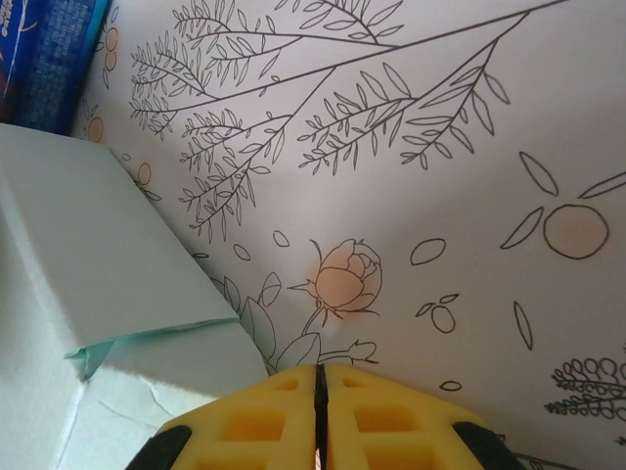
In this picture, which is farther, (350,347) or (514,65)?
(350,347)

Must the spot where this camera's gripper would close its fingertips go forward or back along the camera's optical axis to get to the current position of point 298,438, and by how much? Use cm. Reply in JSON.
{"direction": "back", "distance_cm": 3.4}

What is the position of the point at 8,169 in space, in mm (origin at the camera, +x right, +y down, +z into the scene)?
(-85, -18, 104)

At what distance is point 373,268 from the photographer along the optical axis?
0.282 ft

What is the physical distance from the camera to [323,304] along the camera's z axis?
9.5cm

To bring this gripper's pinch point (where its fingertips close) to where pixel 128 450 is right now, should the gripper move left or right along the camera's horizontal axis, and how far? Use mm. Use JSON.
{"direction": "left", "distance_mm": 40}

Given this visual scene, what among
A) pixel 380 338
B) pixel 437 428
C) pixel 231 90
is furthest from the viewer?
pixel 231 90

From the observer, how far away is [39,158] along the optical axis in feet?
0.378

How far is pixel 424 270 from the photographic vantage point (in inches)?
3.12

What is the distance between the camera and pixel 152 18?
0.437ft

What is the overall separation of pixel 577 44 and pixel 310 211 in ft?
0.201

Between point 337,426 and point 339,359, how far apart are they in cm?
3.0

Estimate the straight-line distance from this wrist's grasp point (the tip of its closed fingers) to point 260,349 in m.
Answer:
0.023

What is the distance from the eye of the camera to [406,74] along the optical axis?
0.262 ft

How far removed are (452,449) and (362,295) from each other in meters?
0.038

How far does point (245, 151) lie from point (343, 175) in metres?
0.034

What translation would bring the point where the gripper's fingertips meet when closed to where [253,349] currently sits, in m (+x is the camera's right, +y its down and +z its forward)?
(-0.017, -0.006, 0.004)

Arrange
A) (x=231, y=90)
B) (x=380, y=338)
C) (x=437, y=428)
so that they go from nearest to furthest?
(x=437, y=428)
(x=380, y=338)
(x=231, y=90)

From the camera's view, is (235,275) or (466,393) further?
(235,275)

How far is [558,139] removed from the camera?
6.4cm

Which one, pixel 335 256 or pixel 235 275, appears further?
pixel 235 275

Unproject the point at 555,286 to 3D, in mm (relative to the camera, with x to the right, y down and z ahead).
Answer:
(41, 9, 66)

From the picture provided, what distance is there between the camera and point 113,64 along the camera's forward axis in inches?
5.88

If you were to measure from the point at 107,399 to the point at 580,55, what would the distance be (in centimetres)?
10.7

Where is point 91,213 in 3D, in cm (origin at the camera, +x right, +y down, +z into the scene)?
(-6.3, -0.6, 10.7)

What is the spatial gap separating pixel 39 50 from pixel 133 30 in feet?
0.121

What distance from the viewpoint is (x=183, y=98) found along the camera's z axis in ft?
0.407
